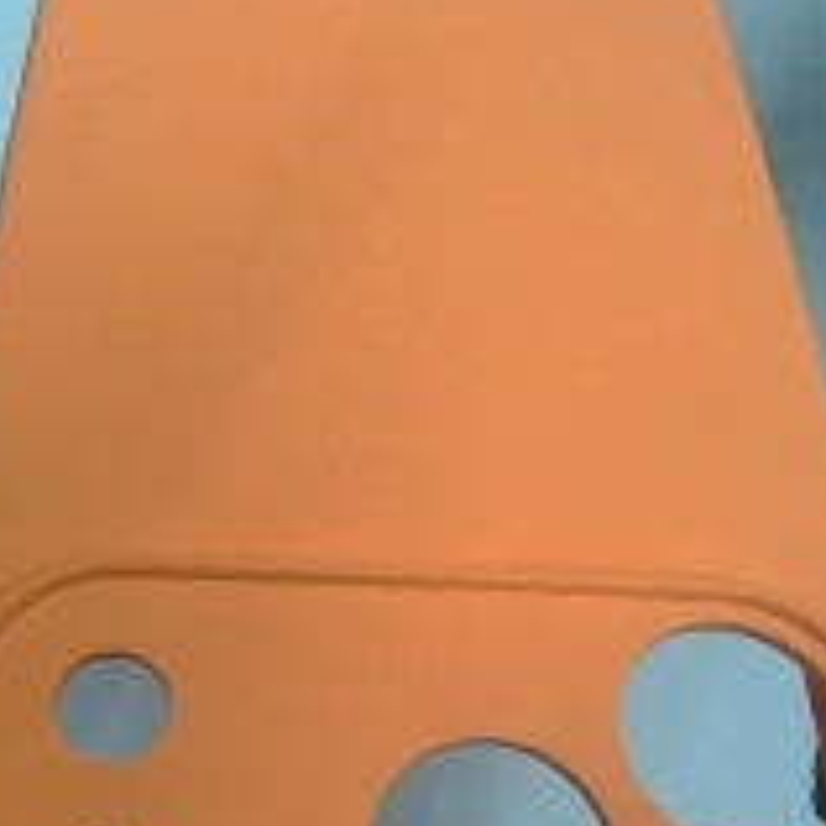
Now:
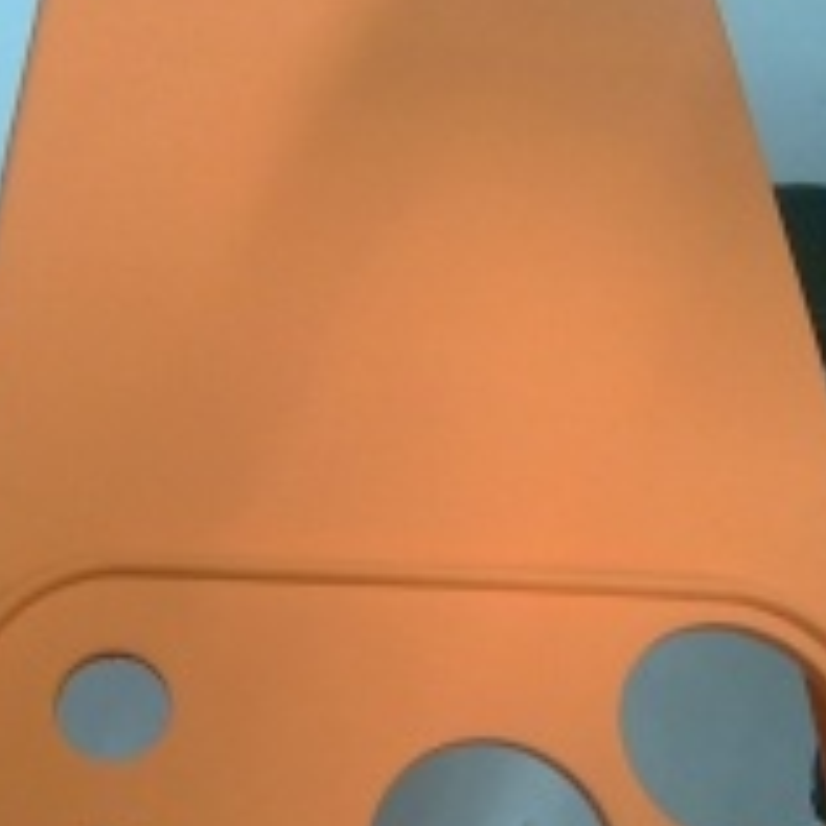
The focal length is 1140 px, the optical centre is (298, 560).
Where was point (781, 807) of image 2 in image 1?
out of view
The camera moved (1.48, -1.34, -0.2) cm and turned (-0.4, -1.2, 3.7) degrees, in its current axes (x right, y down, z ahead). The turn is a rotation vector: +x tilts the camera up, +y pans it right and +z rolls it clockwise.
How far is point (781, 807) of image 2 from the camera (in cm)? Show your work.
Match in image 1: out of view, so can't triangulate
Estimated depth ≈ 18.8 cm
